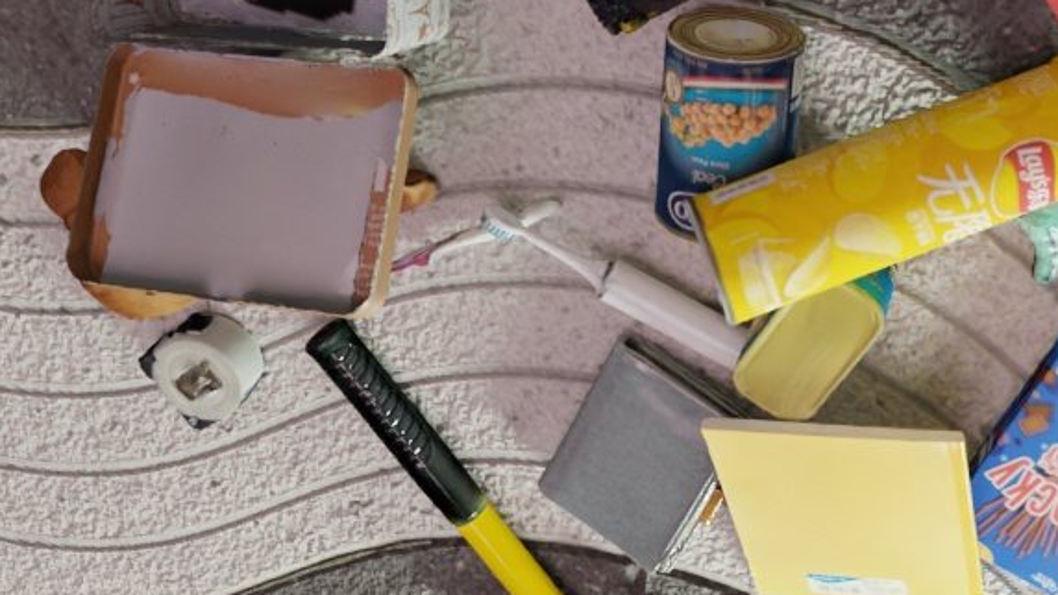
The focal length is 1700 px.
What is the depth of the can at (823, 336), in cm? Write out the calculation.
Edge pixels: (888, 269), (765, 412)
Actual size ≈ 10.5 cm
Apparent size = √((888 − 765)² + (412 − 269)²) = 189 px
Distance from the camera = focal length × actual size ÷ apparent size = 1700 × 10.5 ÷ 189 = 94.4 cm
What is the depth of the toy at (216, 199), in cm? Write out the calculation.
Edge pixels: (40, 182), (438, 182)
Actual size ≈ 23.0 cm
Apparent size = 438 − 40 = 398 px
Distance from the camera = focal length × actual size ÷ apparent size = 1700 × 23.0 ÷ 398 = 98.2 cm
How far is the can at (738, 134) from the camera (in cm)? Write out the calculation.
Edge pixels: (711, 5), (695, 236)
Actual size ≈ 12.4 cm
Apparent size = √((711 − 695)² + (236 − 5)²) = 232 px
Distance from the camera = focal length × actual size ÷ apparent size = 1700 × 12.4 ÷ 232 = 90.9 cm
